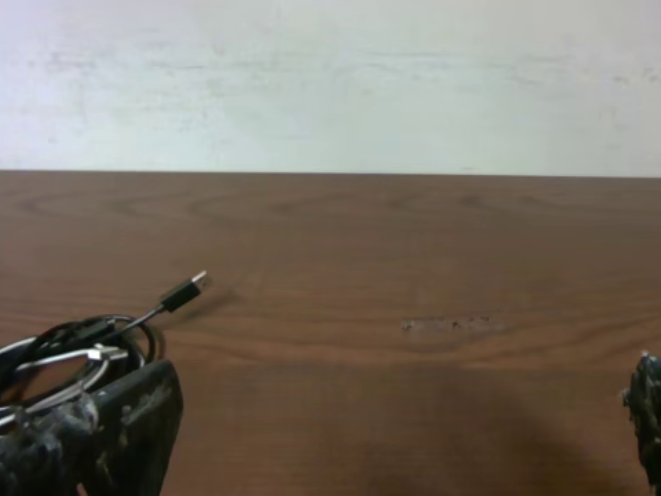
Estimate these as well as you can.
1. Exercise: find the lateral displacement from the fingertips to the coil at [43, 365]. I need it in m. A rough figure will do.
Left 0.25 meters
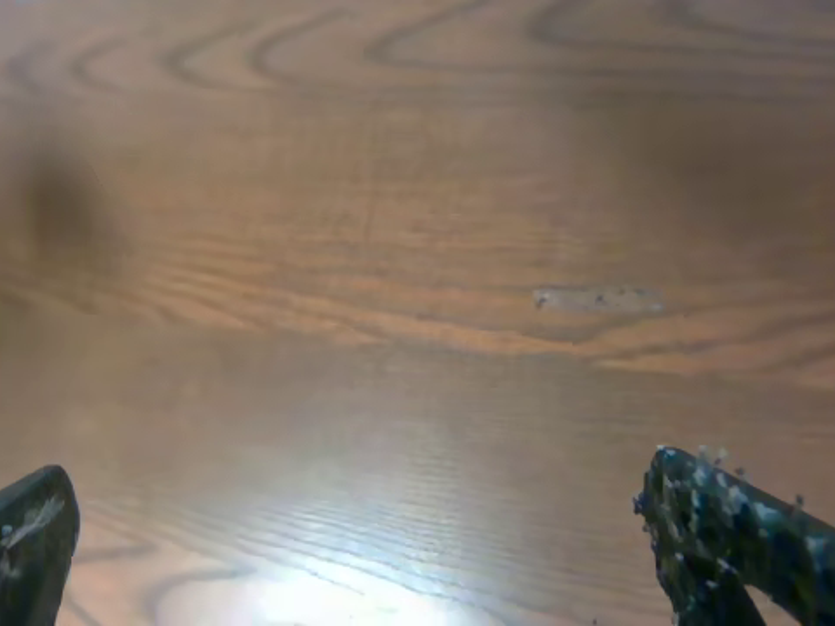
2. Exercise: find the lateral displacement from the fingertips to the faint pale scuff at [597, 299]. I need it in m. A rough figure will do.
Right 0.17 meters
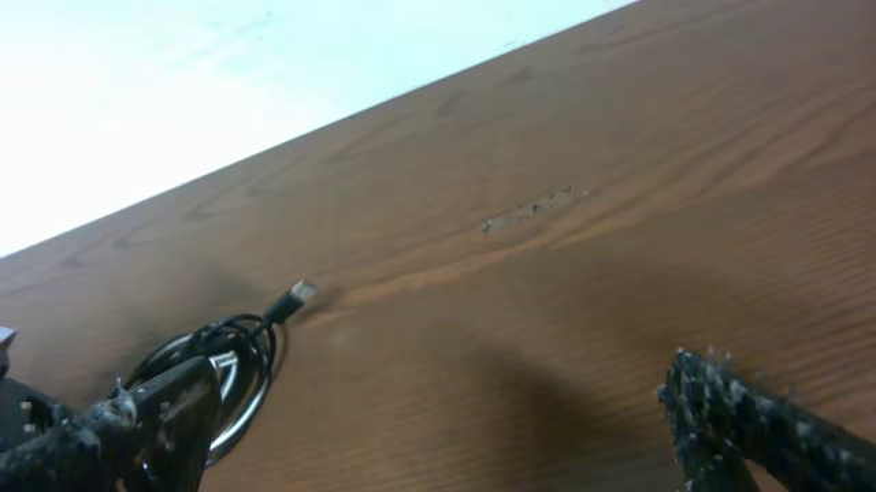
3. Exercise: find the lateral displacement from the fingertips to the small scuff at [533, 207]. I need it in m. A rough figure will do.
Right 0.07 meters
